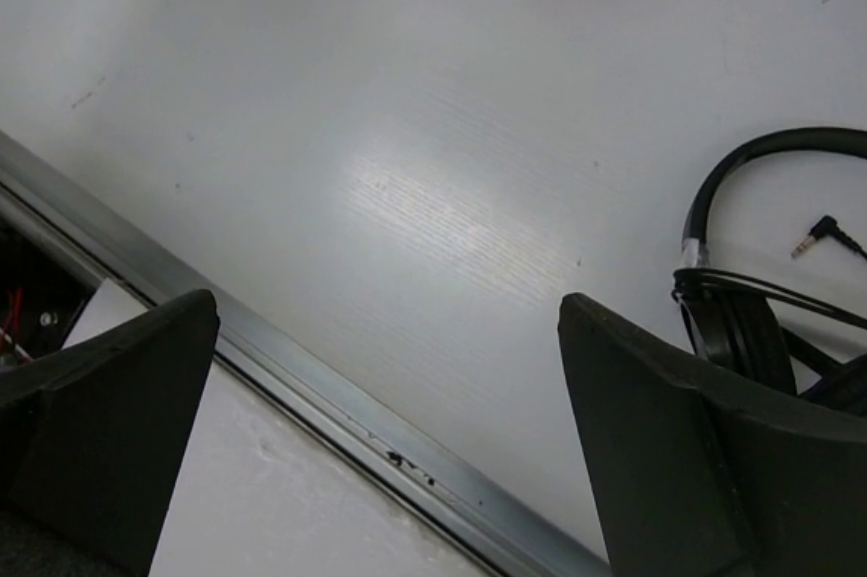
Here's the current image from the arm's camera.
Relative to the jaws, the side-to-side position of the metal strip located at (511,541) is 6.4 centimetres to the right.
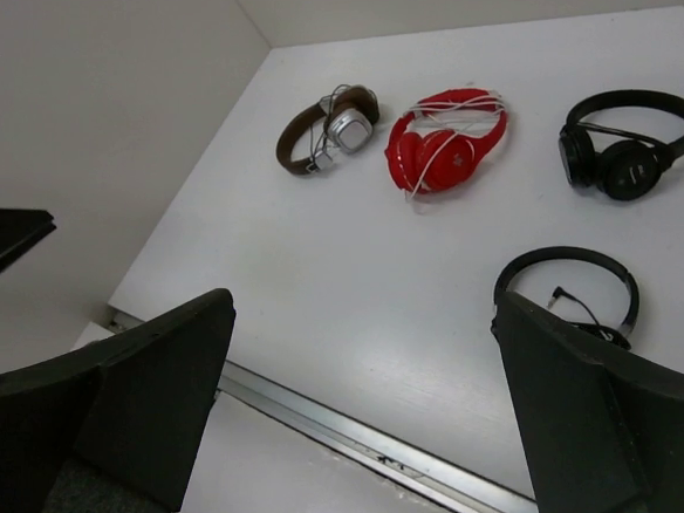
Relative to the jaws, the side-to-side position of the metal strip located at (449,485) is 7.8 centimetres to the right.
